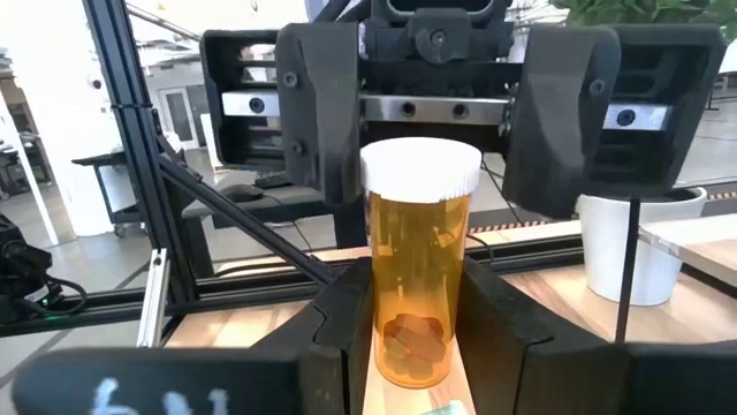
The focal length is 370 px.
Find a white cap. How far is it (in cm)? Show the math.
Location: (418, 168)
Opposite edges: (362, 170), (478, 170)
Apparent size = 478 - 362 = 116 px
True size ≈ 2.6 cm
Distance = focal length * true size / apparent size = 370 * 2.6 / 116 = 8.3 cm
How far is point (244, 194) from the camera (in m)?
0.917
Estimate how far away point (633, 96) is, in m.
0.137
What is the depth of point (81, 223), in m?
3.647
